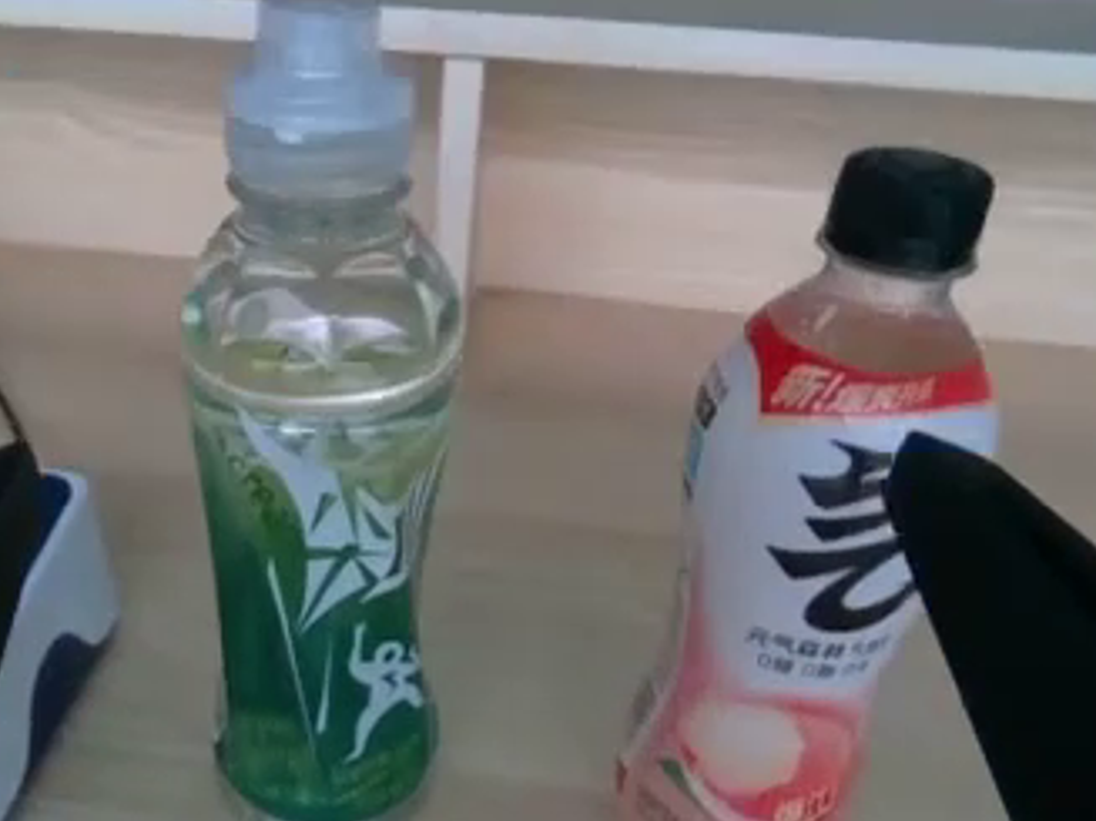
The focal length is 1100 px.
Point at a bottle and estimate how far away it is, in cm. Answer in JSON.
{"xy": [323, 306], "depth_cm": 24.1}
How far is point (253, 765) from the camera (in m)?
0.316
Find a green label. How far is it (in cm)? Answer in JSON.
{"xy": [316, 484], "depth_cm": 25.3}
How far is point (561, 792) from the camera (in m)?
0.355
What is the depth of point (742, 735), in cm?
28.6
